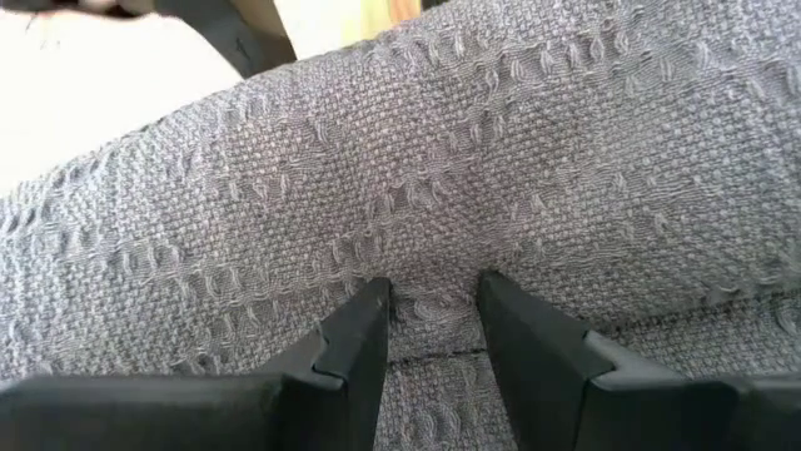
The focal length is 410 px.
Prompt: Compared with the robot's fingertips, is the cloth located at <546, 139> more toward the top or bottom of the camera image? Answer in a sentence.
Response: The cloth located at <546, 139> is nearer the top of the camera image than the robot's fingertips.

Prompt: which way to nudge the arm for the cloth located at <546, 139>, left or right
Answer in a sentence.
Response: That's right.

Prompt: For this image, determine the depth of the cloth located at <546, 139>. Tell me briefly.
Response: 10.4 cm, roughly.

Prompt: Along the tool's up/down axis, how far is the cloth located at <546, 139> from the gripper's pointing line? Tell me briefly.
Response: Should be 4.1 cm up.

